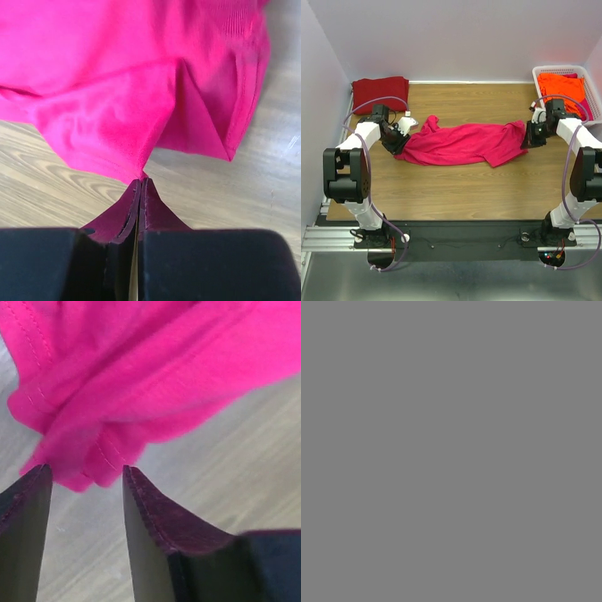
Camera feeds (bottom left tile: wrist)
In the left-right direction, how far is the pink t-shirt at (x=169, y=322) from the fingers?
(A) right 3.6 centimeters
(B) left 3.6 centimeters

A

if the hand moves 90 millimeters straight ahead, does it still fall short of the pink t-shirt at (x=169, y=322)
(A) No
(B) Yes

A

